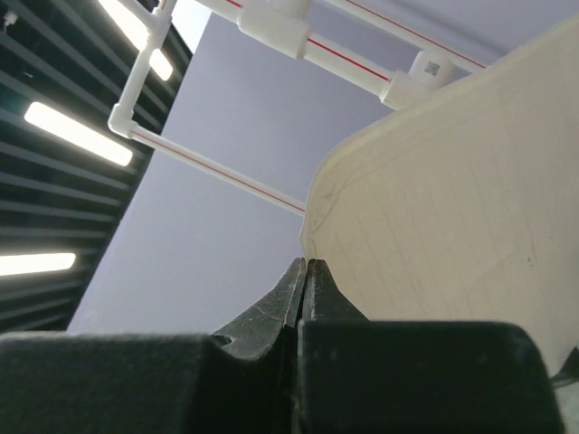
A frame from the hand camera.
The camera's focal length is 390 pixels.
<question>distance camera the spot at pixel (118, 77)
Report lengths in cm. Round it. Number only.</question>
<answer>289</answer>
<question>distance camera the spot at pixel (104, 154)
Report lengths in cm. Round it. Number only.</question>
<answer>304</answer>
<question>distance camera the spot at pixel (547, 50)
Report lengths in cm. Round it. Number only.</question>
<answer>18</answer>
<question>distance camera the spot at pixel (87, 50)
Report lengths in cm. Round it. Number only.</question>
<answer>255</answer>
<question>distance camera the spot at pixel (415, 208)
Report lengths in cm. Round it. Number only.</question>
<answer>16</answer>
<question>distance camera the spot at pixel (16, 206)
Report lengths in cm. Round it. Number only.</question>
<answer>265</answer>
